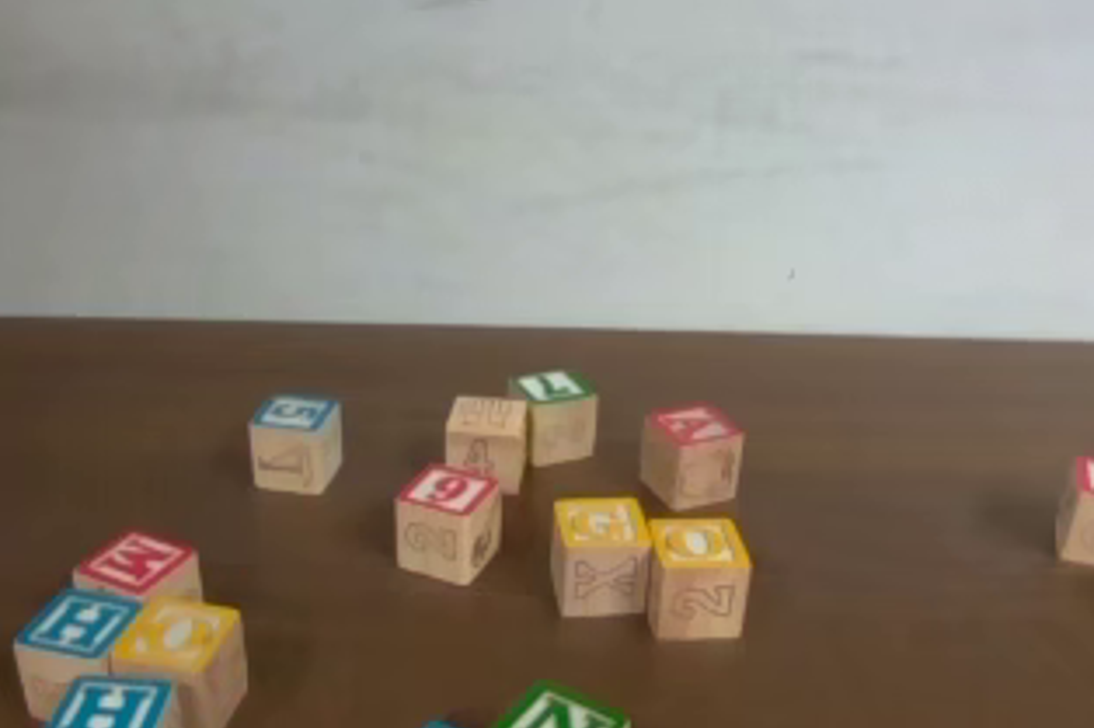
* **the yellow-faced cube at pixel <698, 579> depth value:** 37.9 cm
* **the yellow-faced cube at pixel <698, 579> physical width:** 3.1 cm
